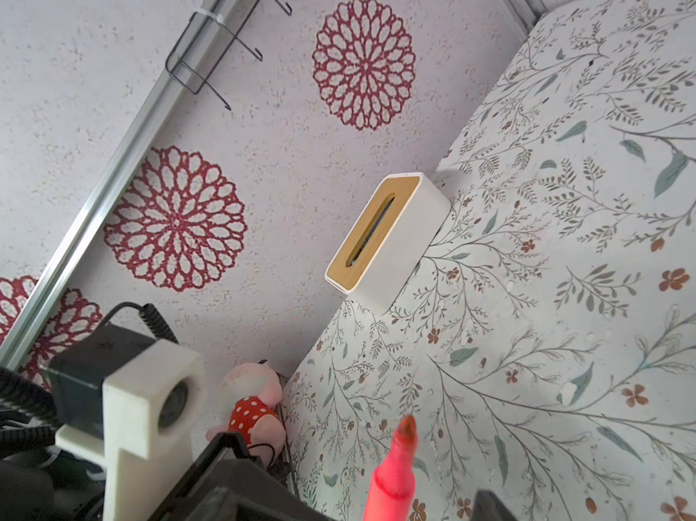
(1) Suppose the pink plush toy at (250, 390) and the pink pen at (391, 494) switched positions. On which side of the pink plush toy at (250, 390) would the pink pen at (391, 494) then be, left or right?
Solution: left
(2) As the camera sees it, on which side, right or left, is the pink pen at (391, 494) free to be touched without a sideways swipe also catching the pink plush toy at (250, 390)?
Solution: right
